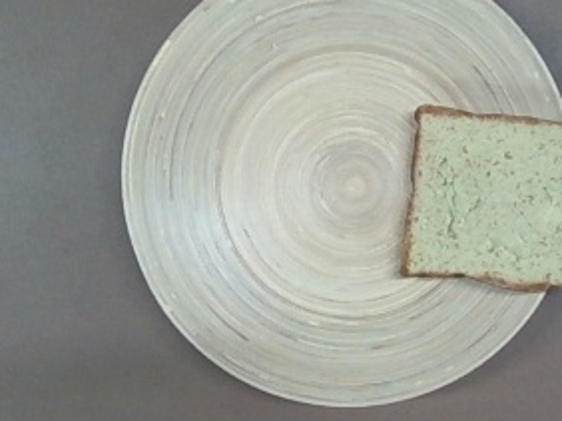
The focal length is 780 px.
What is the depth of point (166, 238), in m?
0.529
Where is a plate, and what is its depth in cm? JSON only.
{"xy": [270, 132], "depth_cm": 53.4}
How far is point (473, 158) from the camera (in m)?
0.508
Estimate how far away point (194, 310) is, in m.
0.536
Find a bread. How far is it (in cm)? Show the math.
Location: (517, 204)
Opposite edges: (506, 286), (527, 118)
Apparent size = sqrt((527 - 506)^2 + (286 - 118)^2) = 169 px
Physical size: about 10.9 cm
Depth = focal length * physical size / apparent size = 780 * 10.9 / 169 = 50.3 cm
